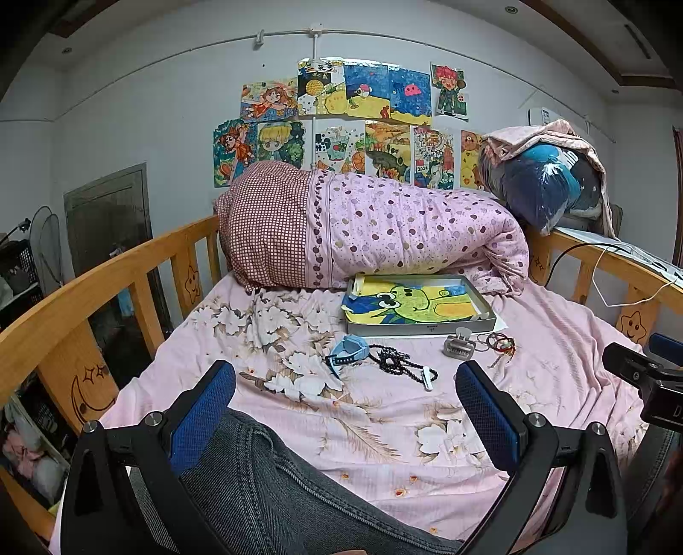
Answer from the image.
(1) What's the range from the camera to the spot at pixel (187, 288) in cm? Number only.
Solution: 58.9
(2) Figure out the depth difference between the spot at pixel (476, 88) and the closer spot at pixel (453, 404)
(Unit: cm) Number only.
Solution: 77.8
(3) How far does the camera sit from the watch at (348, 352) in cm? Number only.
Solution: 48.6
